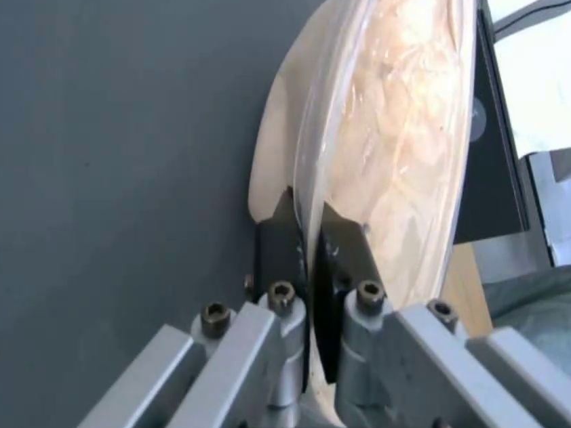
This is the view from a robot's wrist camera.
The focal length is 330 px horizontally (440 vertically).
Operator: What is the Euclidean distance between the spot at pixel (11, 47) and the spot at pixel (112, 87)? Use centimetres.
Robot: Best guess: 3.0 cm.
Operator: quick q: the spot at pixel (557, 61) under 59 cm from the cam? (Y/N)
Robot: Y
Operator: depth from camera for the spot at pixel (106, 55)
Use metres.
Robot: The camera is 0.120 m from the spot at pixel (106, 55).
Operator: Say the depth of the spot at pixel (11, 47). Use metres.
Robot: The spot at pixel (11, 47) sits about 0.098 m away.
